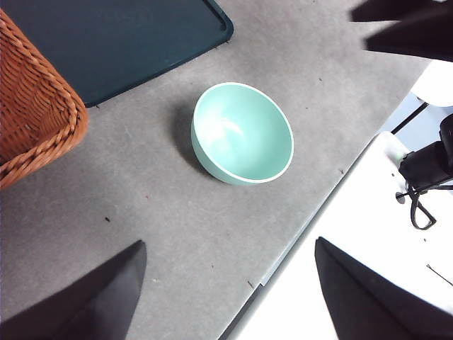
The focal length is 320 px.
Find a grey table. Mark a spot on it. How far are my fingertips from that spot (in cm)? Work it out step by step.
Where the fingertips would meet: pixel (234, 247), depth ≈ 12.3 cm
Grey table: pixel (141, 212), depth ≈ 31.9 cm
Ahead = object depth − fingertip depth = 31.9 − 12.3 = 19.6 cm
Right of the fingertips ≈ -9.0 cm
Down from the fingertips ≈ 1.2 cm
Straight-line distance = √(ahead² + right² + down²) = √(19.6² + (-9.0)² + 1.2²) = 21.6 cm
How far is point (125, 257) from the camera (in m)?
0.105
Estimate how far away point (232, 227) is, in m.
0.355
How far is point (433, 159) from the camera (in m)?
0.467
